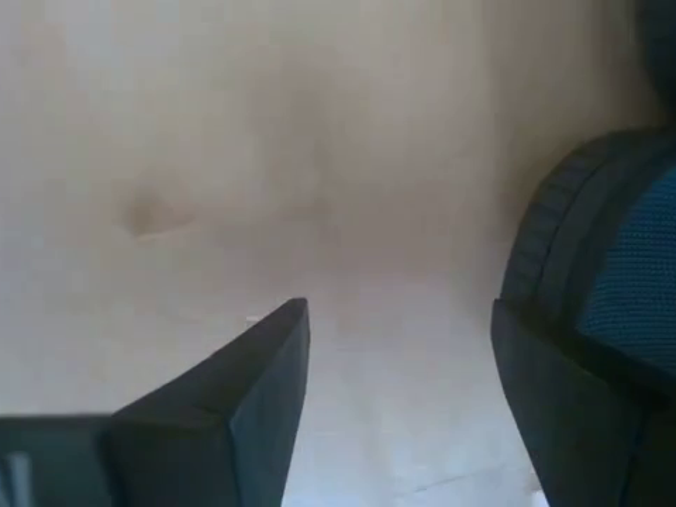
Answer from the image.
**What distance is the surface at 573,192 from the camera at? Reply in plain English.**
It's about 0.106 m away.

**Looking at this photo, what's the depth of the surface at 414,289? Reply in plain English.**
0.127 m from the camera.

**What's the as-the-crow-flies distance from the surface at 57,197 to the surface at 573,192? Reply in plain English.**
About 0.124 m.

